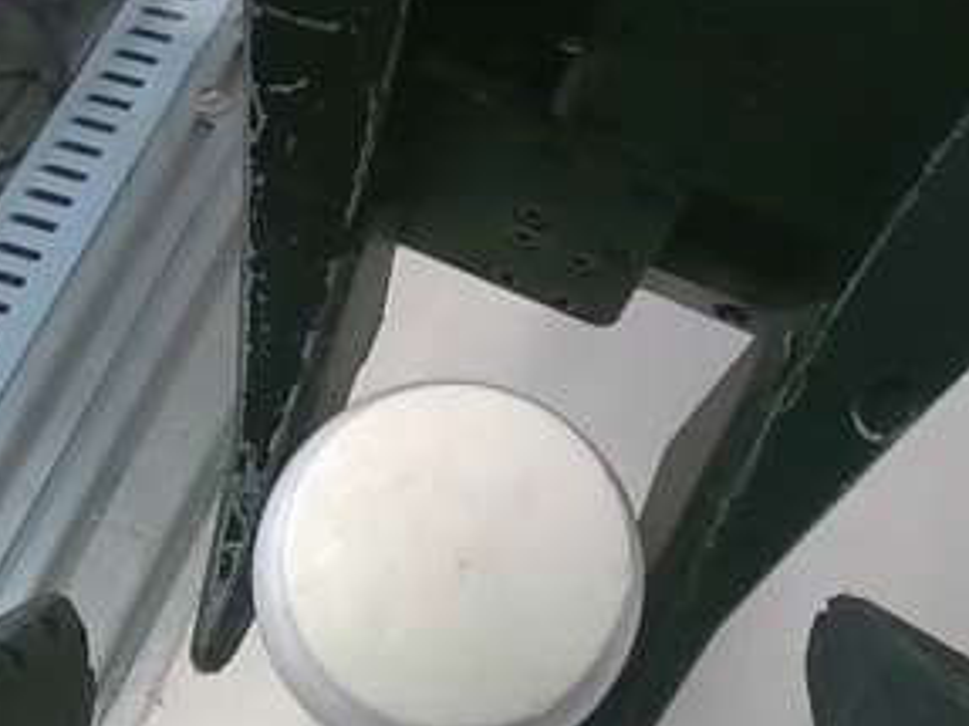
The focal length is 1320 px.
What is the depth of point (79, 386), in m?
0.420
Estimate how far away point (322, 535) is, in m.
0.146
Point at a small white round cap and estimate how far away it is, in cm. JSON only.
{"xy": [447, 541], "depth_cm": 14.6}
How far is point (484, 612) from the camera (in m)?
0.145
